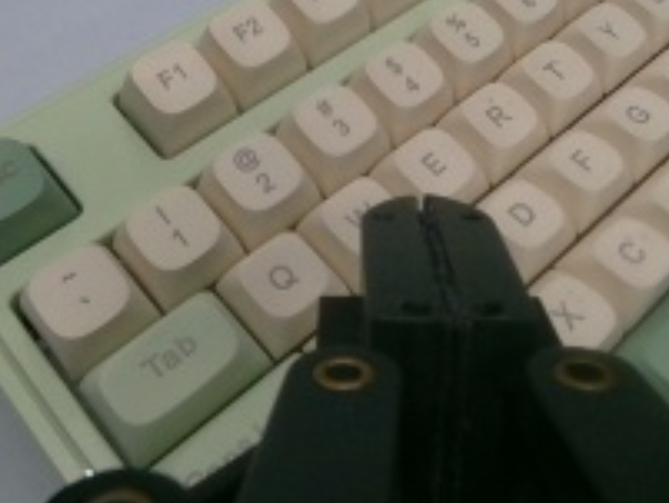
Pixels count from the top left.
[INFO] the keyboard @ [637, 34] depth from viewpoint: 15.3 cm.
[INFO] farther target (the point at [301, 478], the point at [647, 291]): The point at [647, 291].
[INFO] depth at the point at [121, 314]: 11.6 cm.
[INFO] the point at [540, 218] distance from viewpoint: 13.0 cm.
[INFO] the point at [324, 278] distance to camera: 12.2 cm.
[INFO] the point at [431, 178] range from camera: 13.3 cm.
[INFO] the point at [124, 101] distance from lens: 13.9 cm.
